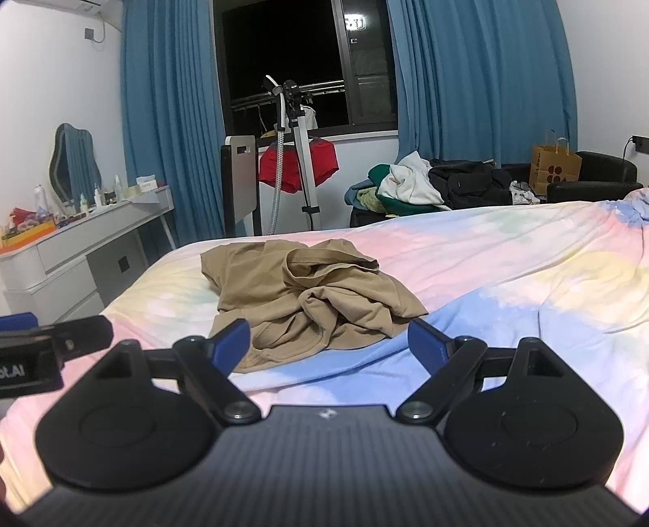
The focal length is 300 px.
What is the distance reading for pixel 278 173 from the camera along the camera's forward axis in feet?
4.411

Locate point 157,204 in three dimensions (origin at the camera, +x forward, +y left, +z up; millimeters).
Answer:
(1691, 1113, 331)

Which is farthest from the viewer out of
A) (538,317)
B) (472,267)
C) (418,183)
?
(418,183)

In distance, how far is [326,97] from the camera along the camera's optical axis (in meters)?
1.968

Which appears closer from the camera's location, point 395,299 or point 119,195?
point 395,299

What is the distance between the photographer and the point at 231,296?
1.287ft

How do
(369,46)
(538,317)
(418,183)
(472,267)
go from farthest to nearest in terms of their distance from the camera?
(369,46) > (418,183) > (472,267) > (538,317)

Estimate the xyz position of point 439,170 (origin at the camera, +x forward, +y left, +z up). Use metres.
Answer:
(1.319, -0.523, 0.405)

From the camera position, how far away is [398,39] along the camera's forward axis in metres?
1.398

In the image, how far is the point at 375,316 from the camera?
34.2 cm

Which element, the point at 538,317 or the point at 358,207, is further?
the point at 358,207

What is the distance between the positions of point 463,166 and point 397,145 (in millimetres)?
621

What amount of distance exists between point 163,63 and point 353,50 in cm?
138.5

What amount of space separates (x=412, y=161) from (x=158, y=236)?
176.2 cm

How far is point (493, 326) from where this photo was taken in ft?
1.028

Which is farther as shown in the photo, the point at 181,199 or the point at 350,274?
the point at 181,199

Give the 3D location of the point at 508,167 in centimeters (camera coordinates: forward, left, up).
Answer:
(157.4, -111.4, 55.2)

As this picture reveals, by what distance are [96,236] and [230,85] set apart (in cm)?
154.4

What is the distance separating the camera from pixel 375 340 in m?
0.329

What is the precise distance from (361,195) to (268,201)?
60.8 centimetres

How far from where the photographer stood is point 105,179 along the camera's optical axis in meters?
1.643

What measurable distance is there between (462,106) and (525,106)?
45.3cm

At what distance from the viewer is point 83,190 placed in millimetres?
1411
